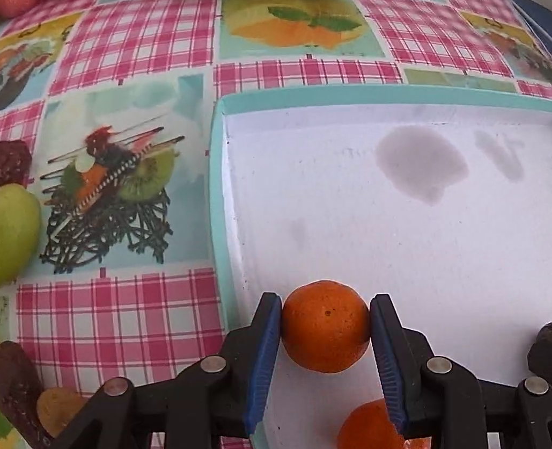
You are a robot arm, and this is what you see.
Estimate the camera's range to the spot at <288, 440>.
roughly 12.3 centimeters
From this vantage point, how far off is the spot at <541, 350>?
roughly 12.7 centimeters
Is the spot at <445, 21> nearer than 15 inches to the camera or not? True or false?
true
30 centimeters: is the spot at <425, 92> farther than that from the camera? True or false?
false
